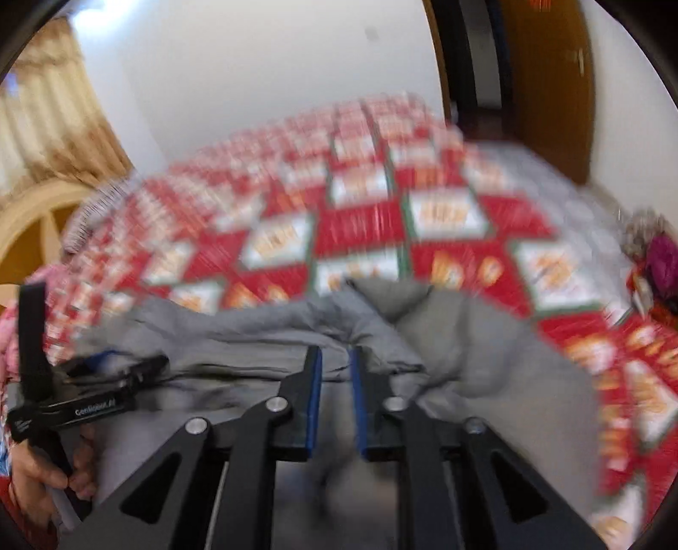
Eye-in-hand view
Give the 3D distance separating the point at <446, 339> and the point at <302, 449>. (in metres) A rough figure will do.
About 0.10 m
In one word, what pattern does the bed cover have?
Checked
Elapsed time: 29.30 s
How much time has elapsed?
The elapsed time is 29.30 s.
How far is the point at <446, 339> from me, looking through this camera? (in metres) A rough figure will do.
About 0.13 m
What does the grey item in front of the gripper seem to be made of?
Soft fabric
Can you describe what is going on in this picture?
A black gripper reaches over a crumpled grey cloth item lying on a bed with a red and white patterned cover. At the left, a hand holds another black gripper device. Behind the bed are pale walls, a curtain and an open doorway.
